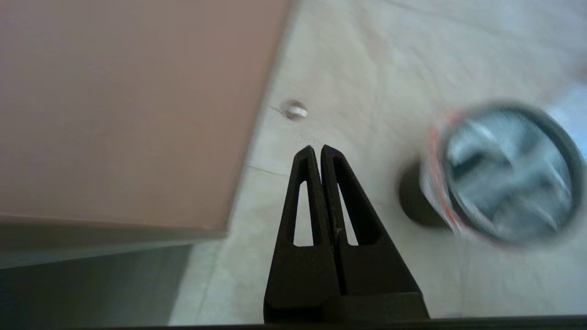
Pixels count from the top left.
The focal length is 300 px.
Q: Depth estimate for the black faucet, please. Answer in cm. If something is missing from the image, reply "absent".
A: absent
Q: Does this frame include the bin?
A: Yes.
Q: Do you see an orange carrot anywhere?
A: No.
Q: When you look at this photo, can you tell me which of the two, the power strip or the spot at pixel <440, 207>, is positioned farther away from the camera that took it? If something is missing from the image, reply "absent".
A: absent
